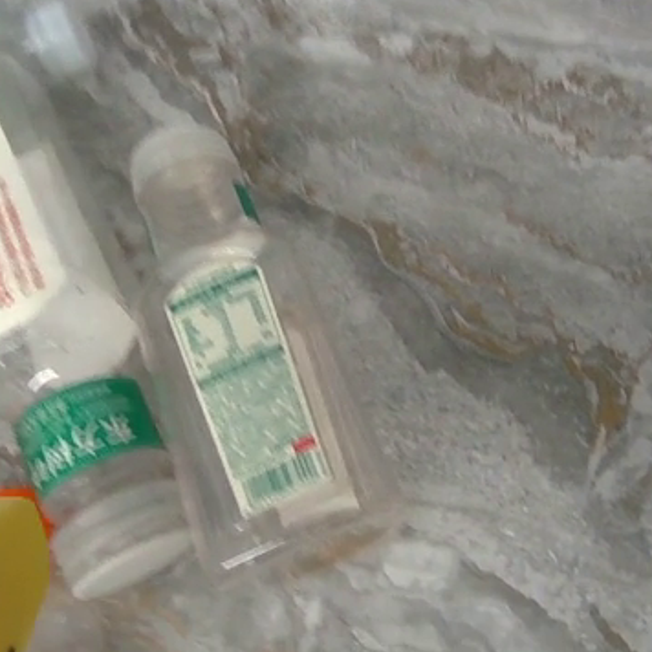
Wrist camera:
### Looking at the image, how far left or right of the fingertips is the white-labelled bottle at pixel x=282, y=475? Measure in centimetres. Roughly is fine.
Left by 3 cm

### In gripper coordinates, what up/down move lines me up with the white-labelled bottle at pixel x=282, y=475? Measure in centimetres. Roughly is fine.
Down by 6 cm

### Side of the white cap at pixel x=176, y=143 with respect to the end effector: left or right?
Left

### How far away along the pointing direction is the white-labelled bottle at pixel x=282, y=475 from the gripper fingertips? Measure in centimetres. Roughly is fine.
About 8 cm

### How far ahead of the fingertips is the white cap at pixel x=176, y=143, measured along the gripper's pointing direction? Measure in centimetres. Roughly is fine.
About 19 cm

